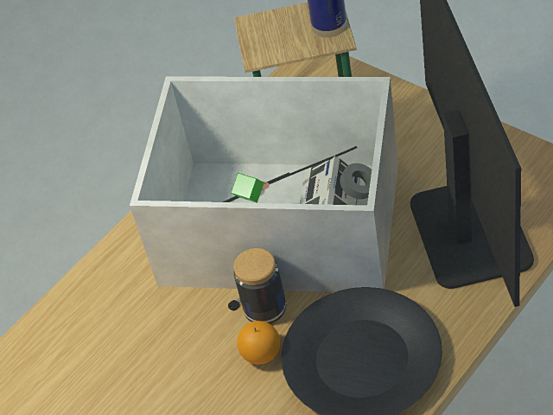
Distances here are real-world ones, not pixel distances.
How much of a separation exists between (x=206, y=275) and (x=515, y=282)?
0.558 meters

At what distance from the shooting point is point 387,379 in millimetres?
2049

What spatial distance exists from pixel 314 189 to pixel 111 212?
1.268m

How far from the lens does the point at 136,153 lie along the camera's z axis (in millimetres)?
3523

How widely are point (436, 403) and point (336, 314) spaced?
0.237 meters

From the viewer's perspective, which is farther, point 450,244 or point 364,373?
point 450,244

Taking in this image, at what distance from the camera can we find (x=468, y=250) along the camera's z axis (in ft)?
7.174

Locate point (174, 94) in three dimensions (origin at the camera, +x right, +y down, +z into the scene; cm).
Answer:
(-18.3, -20.2, 227.9)

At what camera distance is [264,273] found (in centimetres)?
206.5

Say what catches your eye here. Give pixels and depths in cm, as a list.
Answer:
- monitor (468, 170): 206.0 cm

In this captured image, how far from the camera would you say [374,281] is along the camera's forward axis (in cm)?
214.0

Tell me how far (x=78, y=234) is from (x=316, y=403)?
4.852 feet

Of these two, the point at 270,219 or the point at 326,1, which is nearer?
the point at 270,219

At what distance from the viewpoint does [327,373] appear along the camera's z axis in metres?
2.072

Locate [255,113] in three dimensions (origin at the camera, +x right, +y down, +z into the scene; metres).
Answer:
(-0.038, -0.169, 2.289)

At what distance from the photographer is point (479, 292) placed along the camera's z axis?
213.9 cm

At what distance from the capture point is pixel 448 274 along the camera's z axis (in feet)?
7.084
